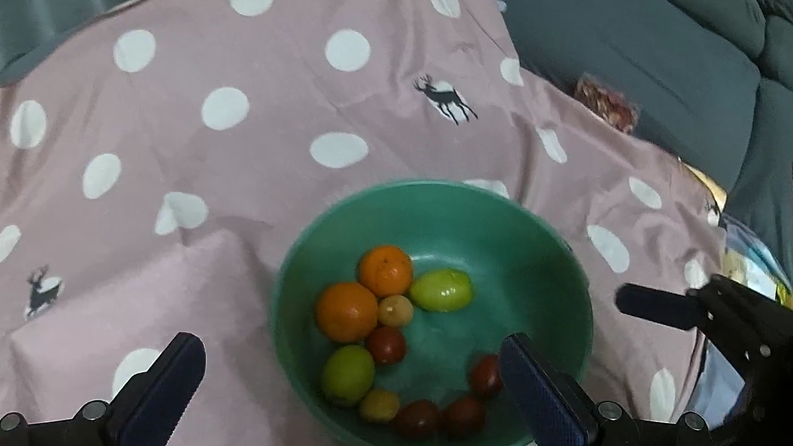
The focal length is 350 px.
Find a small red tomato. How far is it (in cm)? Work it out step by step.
Location: (385, 343)
Opposite edges: (371, 355), (403, 335)
Span in the image = sqrt((403 - 371)**2 + (355 - 335)**2) = 38 px
Real span ~ 2.7 cm
Distance = focal length * real span / span in the image = 350 * 2.7 / 38 = 24.9 cm
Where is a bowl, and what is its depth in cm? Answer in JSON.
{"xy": [528, 279], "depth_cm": 25.9}
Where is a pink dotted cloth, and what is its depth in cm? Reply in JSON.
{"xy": [128, 196], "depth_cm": 37.2}
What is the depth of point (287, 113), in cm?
45.9
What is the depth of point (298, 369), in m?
0.195
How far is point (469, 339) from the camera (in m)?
0.262
